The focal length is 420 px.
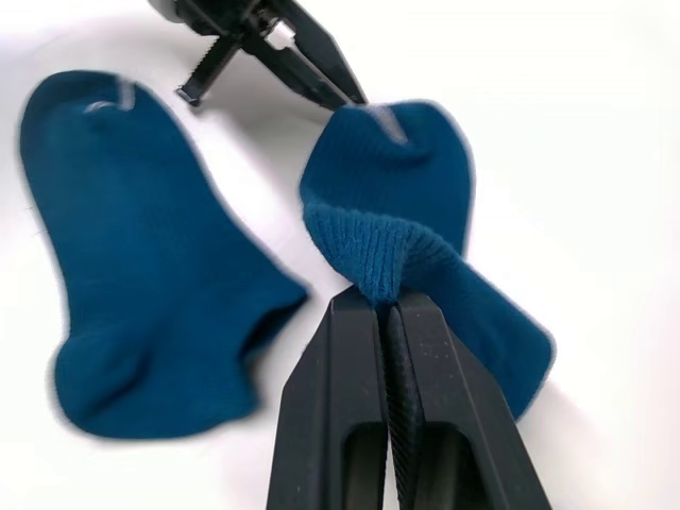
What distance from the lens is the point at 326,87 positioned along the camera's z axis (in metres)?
0.202

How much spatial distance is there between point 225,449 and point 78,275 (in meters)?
0.099

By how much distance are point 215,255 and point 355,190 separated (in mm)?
67

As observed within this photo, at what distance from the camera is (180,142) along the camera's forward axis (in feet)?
0.703

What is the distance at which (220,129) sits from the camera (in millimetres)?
222

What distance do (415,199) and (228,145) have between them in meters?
0.102

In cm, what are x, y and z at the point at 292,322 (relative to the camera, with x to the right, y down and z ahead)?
(-1.9, 2.8, 16.6)

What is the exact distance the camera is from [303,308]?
169 mm

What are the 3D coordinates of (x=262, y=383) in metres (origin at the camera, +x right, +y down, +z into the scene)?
(-0.029, 0.048, 0.154)

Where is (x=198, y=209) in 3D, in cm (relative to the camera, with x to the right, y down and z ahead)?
(-6.6, -2.0, 19.3)

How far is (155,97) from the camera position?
0.231 meters

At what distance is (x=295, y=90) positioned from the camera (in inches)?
8.22

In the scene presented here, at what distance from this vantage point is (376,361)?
2.58 inches

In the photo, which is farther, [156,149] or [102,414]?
[156,149]

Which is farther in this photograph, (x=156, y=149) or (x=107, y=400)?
(x=156, y=149)

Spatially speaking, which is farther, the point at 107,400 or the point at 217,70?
the point at 217,70

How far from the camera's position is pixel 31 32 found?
0.891ft

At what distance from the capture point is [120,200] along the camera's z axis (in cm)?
19.5

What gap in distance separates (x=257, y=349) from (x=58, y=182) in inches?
5.30

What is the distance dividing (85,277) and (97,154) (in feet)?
0.233

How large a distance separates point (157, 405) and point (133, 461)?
0.063 ft
